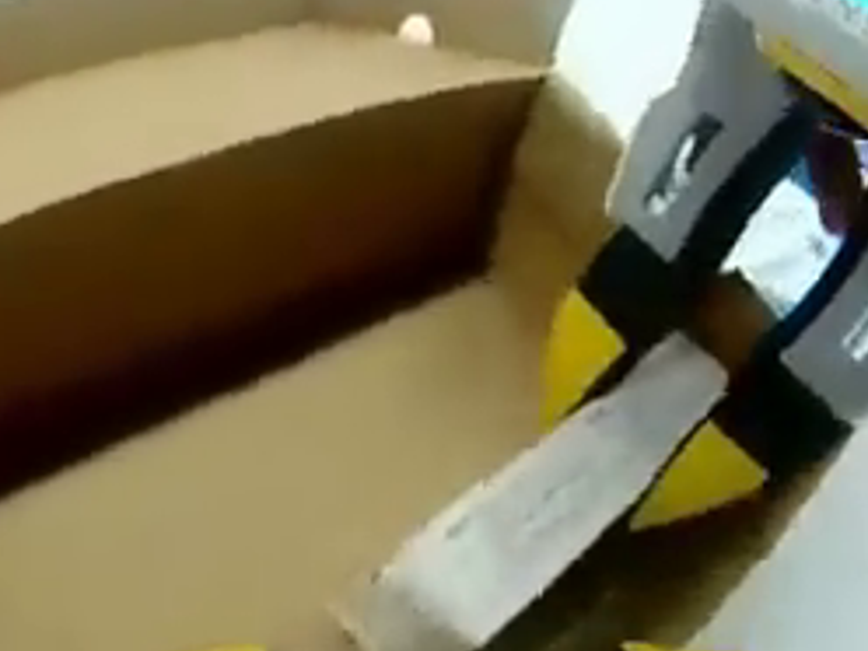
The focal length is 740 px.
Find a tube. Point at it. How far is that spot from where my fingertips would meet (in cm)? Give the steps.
Where the fingertips would meet: at (440, 612), depth ≈ 12.4 cm
Tube: at (512, 519), depth ≈ 16.0 cm
Forward = object depth - fingertip depth = 16.0 - 12.4 = 3.6 cm
Right of the fingertips ≈ 1.5 cm
Down from the fingertips ≈ -0.8 cm
Straight-line distance = √(forward² + right² + down²) = √(3.6² + 1.5² + (-0.8)²) = 4.0 cm
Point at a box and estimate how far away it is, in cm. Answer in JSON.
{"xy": [8, 306], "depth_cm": 15.9}
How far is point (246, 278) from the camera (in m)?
0.22
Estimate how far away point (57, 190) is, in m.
0.15
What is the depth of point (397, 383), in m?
0.25
